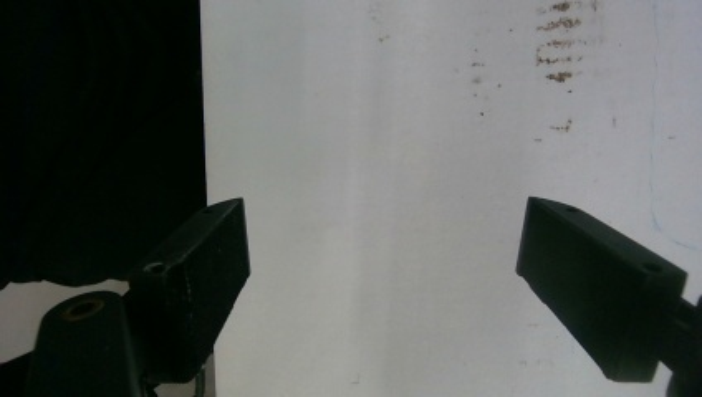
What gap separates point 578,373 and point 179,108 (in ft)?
1.35

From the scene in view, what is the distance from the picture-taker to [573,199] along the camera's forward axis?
0.24 meters

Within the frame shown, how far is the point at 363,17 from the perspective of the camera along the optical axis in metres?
0.23

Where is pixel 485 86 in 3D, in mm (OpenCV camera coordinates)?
(89, -73, 237)

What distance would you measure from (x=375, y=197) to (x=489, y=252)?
0.281 ft

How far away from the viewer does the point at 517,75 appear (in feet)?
0.77

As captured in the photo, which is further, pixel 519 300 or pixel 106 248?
pixel 106 248

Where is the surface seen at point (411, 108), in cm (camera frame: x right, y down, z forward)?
(4.0, -5.9, 23.8)

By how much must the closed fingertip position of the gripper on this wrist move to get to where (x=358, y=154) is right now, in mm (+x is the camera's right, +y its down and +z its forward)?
(-3, -35, 128)

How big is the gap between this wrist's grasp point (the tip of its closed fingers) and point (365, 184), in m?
0.13

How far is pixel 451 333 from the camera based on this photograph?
9.68 inches

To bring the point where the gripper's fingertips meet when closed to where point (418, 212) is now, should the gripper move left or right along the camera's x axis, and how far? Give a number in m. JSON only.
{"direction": "right", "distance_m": 0.037}

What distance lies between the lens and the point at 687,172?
0.779ft

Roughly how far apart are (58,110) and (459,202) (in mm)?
326

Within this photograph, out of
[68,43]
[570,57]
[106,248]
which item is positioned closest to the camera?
[570,57]

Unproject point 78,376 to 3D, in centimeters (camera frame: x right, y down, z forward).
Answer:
(-3.8, 2.5, 5.0)

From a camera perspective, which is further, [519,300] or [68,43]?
[68,43]

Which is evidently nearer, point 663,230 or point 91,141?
point 663,230

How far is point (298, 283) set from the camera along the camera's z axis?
0.25 m

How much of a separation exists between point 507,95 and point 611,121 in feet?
0.23

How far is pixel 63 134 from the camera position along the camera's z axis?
0.983ft

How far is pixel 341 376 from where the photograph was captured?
0.816ft

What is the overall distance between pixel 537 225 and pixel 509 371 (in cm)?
19.9

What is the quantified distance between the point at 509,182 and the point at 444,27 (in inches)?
4.38

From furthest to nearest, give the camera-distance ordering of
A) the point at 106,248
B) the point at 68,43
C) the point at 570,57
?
the point at 106,248 > the point at 68,43 > the point at 570,57

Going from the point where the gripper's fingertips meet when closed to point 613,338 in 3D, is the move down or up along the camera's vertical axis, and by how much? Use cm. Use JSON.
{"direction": "down", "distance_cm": 2.1}

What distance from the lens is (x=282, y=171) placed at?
0.793ft
